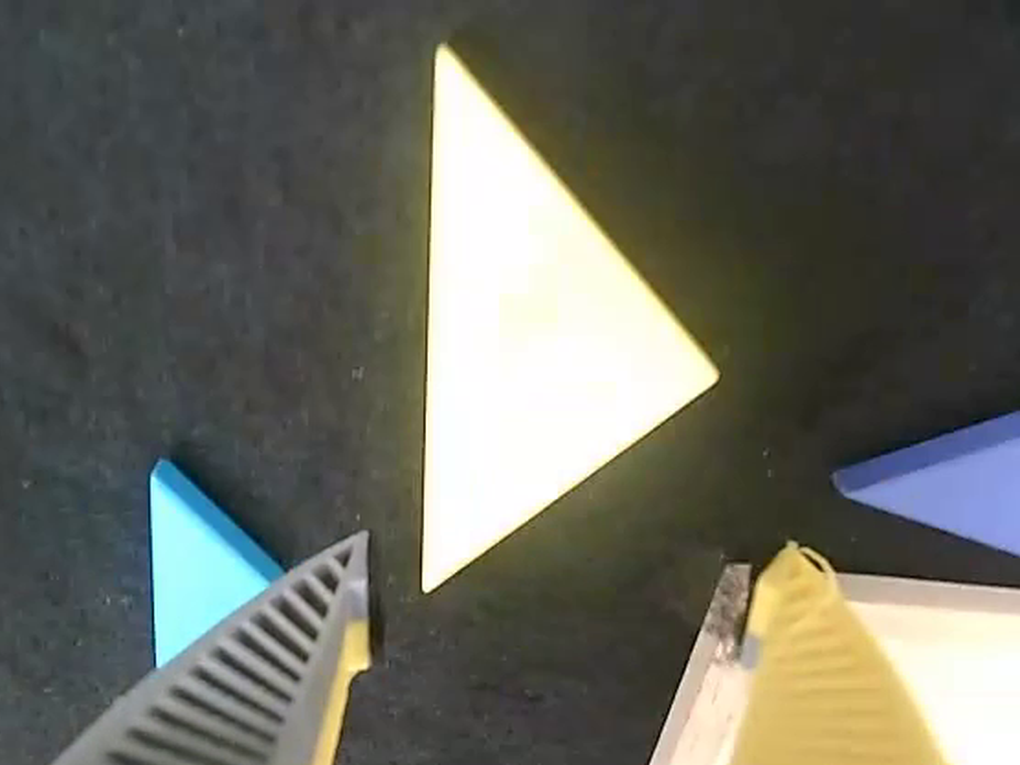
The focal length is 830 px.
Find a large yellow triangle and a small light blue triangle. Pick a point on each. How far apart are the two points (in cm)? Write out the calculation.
Large yellow triangle: pixel (532, 351), depth ≈ 13.4 cm
Small light blue triangle: pixel (204, 571), depth ≈ 15.2 cm
Difference in the image plane ≈ 6.9 cm
Depth difference = 15.2 - 13.4 = 1.8 cm
Straight-line distance = √(difference in the image plane² + depth difference²) = √(6.9² + 1.8²) = 7.1 cm
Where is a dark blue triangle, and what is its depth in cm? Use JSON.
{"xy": [954, 485], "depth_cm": 14.2}
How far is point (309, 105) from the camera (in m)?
0.12
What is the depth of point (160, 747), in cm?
8.6
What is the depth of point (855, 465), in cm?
14.8
